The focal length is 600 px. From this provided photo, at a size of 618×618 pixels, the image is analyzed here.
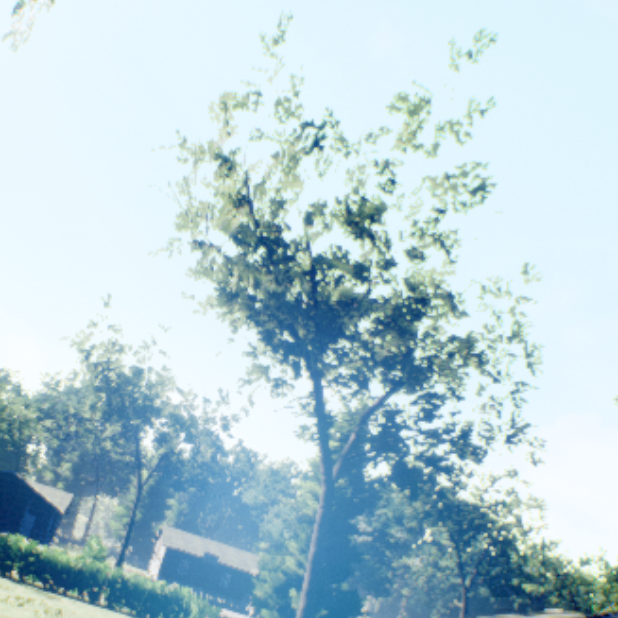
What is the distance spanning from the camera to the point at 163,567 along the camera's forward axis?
61269mm

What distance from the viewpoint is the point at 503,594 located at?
57.8 metres

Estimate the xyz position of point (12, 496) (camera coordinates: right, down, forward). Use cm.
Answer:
(-3029, 1900, 5544)

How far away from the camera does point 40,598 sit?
24.9 meters

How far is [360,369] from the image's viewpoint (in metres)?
31.8

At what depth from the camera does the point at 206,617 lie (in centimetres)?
2843

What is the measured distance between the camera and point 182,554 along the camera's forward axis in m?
62.5

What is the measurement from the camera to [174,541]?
63.2m

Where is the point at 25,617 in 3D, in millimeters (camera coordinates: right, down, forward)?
(-10447, 11385, 19359)

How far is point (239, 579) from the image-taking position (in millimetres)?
63696

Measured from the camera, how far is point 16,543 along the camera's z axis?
2937 centimetres
